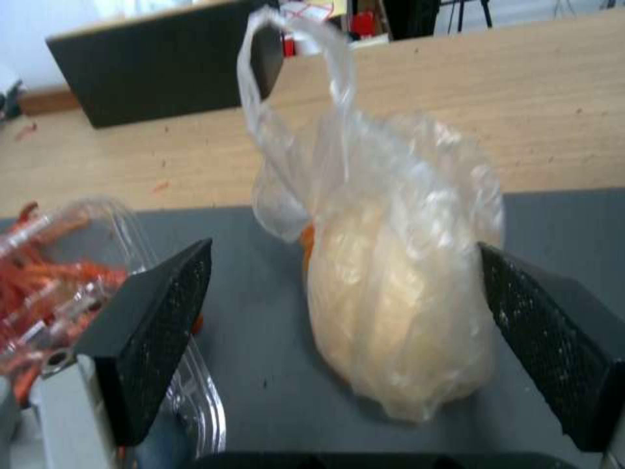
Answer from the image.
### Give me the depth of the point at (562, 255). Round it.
6 in

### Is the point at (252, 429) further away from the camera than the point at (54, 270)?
no

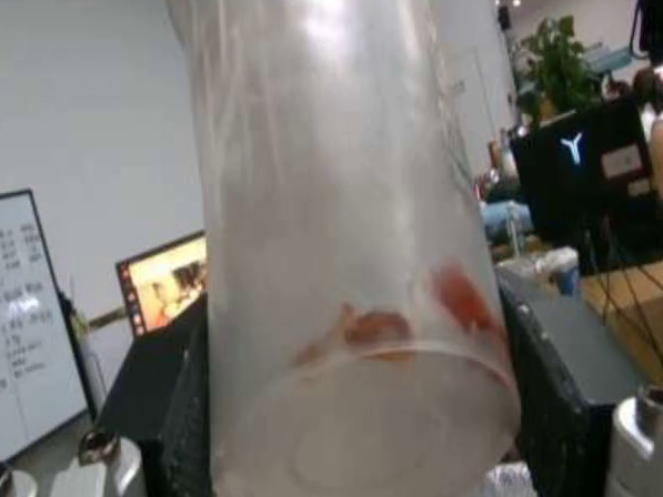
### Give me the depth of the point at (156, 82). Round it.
141 in

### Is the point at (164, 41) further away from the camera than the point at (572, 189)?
yes

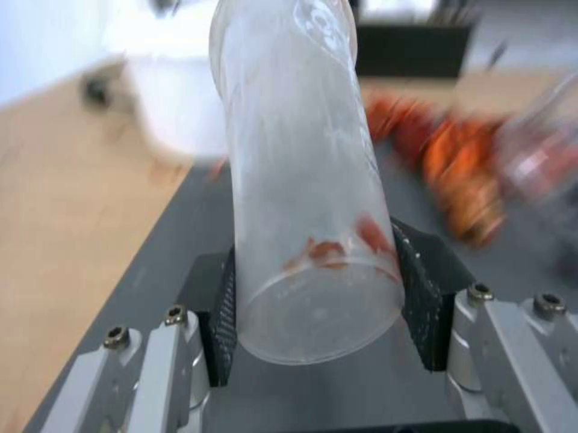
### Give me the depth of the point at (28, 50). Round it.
25 in

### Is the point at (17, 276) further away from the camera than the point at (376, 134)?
no

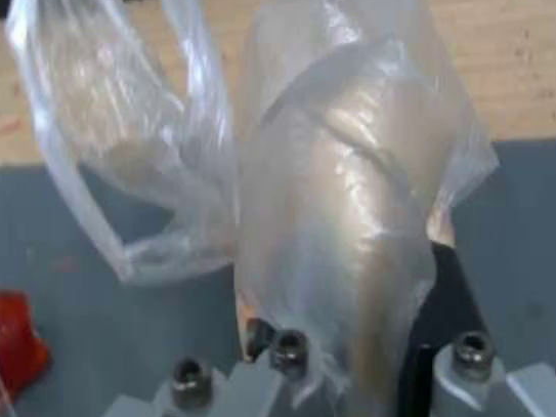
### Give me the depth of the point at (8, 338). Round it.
6 in

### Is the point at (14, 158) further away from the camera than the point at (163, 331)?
yes

